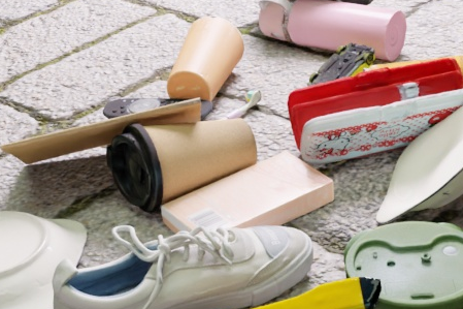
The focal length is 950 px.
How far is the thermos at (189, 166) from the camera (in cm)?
98.9
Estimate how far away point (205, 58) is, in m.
1.152
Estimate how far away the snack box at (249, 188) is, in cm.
95.6
